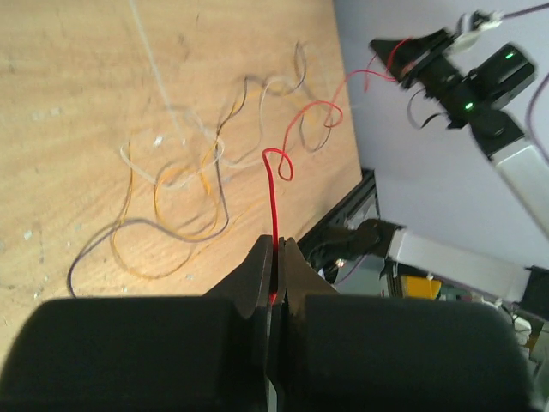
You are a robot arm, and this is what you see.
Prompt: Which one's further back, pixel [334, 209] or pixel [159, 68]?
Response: pixel [334, 209]

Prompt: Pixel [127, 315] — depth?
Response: 1.3 inches

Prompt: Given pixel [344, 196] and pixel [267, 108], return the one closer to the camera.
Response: pixel [267, 108]

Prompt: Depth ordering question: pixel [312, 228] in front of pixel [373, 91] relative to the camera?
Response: yes

